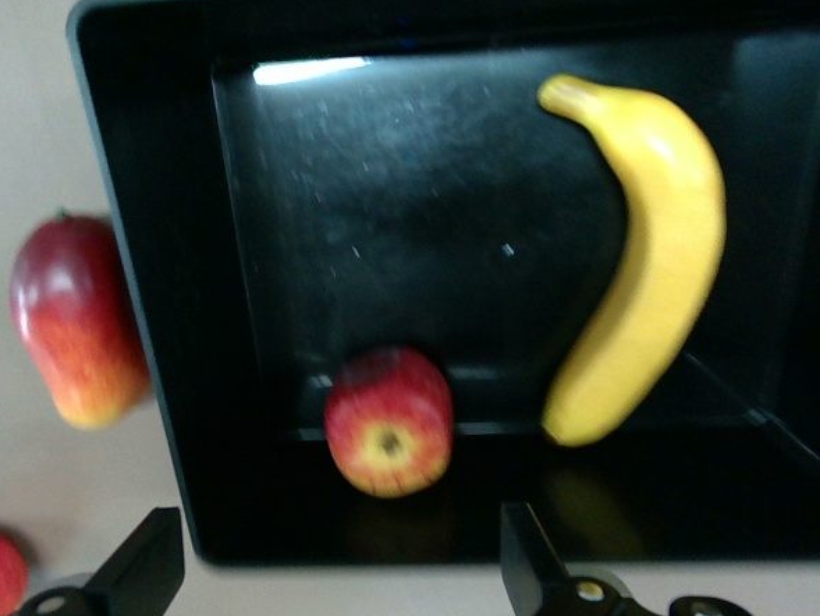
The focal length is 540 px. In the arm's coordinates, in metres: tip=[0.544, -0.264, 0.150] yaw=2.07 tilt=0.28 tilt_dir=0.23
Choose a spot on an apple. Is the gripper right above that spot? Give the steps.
Apple: at (389, 404)
Going straight down, the gripper lands at: (380, 324)
Gap right in the picture ≈ 0.008 m
Gap up in the picture ≈ -0.018 m
Picture right, in the arm's axes = (cos(yaw), sin(yaw)) = (cos(2.07), sin(2.07)) = (-0.479, 0.878)
Picture up, in the arm's axes = (-sin(yaw), cos(yaw)) = (-0.878, -0.479)
Move = gap right × picture right + gap up × picture up = 0.008 × (-0.479, 0.878) + (-0.018) × (-0.878, -0.479) = (0.012, 0.016) m
Goal = tip + move = (0.544, -0.264) + (0.012, 0.016) = (0.556, -0.248) m
Distance to move = √(0.012² + 0.016²) = 0.02000 m
Lined up (within 0.02 m)? 0.02000 ≥ 0.02, so no
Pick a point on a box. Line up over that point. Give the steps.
Box: at (341, 177)
Going straight down, the gripper lands at: (380, 324)
Gap right in the picture ≈ -0.019 m
Gap up in the picture ≈ 0.082 m
Picture right, in the arm's axes = (cos(yaw), sin(yaw)) = (cos(2.07), sin(2.07)) = (-0.479, 0.878)
Picture up, in the arm's axes = (-sin(yaw), cos(yaw)) = (-0.878, -0.479)
Move = gap right × picture right + gap up × picture up = -0.019 × (-0.479, 0.878) + 0.082 × (-0.878, -0.479) = (-0.063, -0.056) m
Goal = tip + move = (0.544, -0.264) + (-0.063, -0.056) = (0.481, -0.320) m
Distance to move = √((-0.063)² + (-0.056)²) = 0.084 m
Lined up before the move (within 0.02 m)? 0.084 ≥ 0.02, so no
